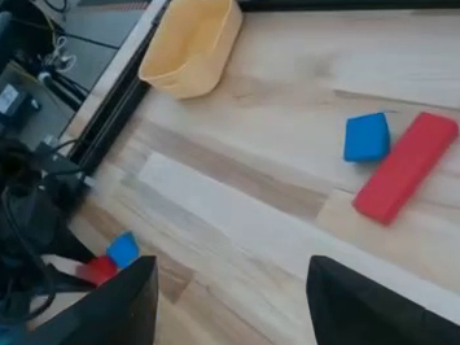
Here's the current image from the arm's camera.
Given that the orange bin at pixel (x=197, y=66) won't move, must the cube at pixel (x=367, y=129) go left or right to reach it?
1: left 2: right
1
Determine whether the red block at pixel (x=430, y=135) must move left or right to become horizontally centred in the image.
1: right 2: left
2
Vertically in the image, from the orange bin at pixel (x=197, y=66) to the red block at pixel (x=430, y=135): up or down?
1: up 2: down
2
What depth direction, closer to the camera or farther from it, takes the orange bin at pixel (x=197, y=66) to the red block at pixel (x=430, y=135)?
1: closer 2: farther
1
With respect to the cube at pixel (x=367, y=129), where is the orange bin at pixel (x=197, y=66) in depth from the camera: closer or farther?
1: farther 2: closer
1
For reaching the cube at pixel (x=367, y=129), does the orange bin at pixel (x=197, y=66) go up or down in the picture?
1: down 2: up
1
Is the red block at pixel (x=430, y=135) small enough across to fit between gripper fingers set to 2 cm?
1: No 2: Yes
1
